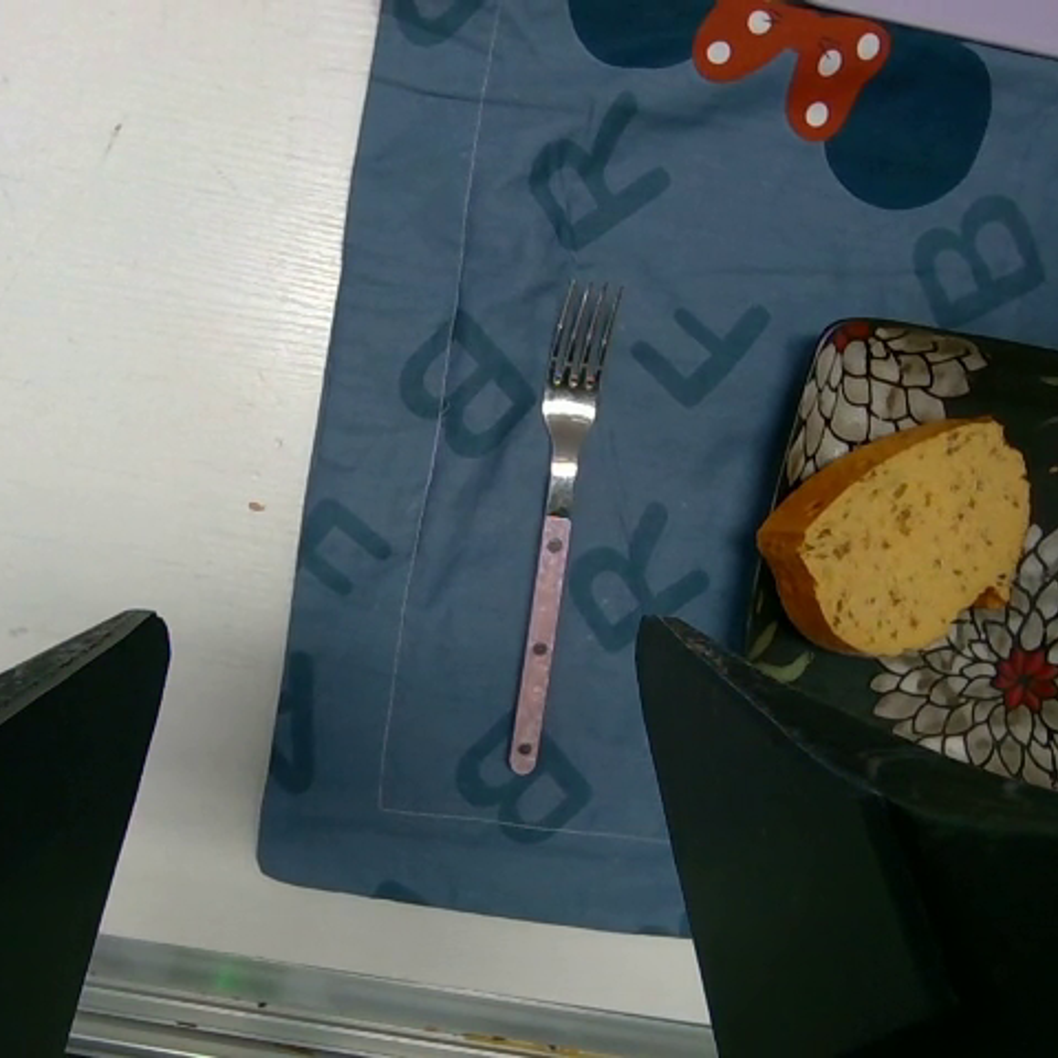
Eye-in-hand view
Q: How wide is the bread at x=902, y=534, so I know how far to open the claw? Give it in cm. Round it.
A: 11 centimetres or so.
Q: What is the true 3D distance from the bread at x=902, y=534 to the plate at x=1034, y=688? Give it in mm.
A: It's about 114 millimetres.
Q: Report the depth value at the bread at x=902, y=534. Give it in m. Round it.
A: Depth: 0.35 metres.
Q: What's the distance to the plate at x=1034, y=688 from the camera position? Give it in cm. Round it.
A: Maybe 39 centimetres.
